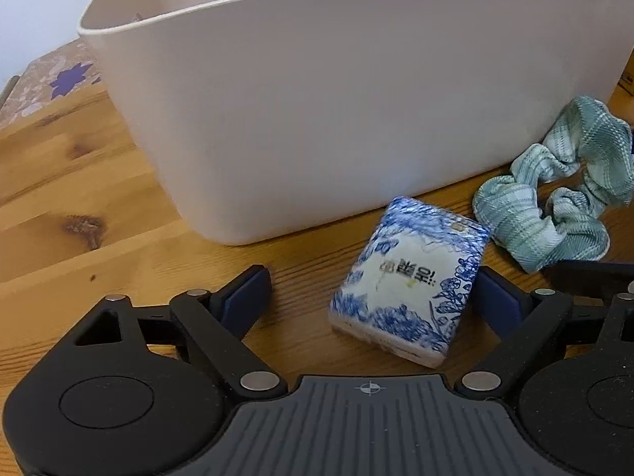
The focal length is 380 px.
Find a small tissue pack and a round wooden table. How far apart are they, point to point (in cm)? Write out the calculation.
Small tissue pack: at (413, 285), depth ~ 13.4 cm
Round wooden table: at (60, 174), depth ~ 20.6 cm
Difference in the image plane ~ 24.8 cm
Depth difference = 20.6 - 13.4 = 7.2 cm
Distance = sqrt(difference in the image plane**2 + depth difference**2) = sqrt(24.8**2 + 7.2**2) = 25.8 cm
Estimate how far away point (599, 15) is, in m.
0.130
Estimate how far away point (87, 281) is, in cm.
15.2
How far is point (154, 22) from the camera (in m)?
0.074
